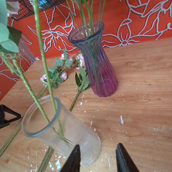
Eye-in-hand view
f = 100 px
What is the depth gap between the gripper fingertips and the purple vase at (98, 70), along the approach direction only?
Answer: About 25.4cm.
